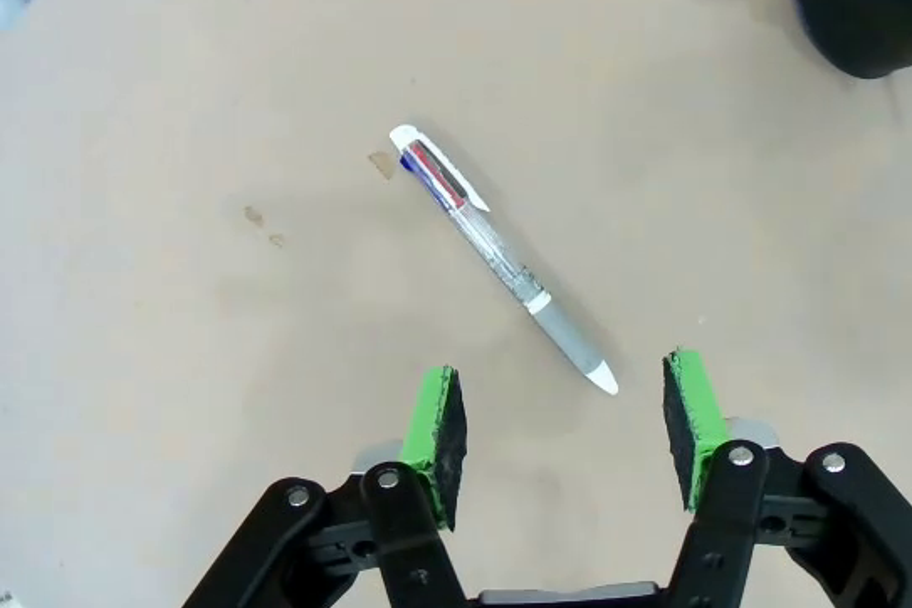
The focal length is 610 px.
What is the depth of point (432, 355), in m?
0.247
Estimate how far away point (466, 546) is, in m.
0.254
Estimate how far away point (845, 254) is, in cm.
27.0
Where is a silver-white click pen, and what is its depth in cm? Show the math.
Location: (420, 155)
Edges: (396, 127), (617, 389)
Span in the image = √((617 − 396)² + (389 − 127)²) = 343 px
Physical span ≈ 14.2 cm
Depth = focal length × physical span / span in the image = 610 × 14.2 / 343 = 25.3 cm
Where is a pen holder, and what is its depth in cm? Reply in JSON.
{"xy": [879, 12], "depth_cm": 20.8}
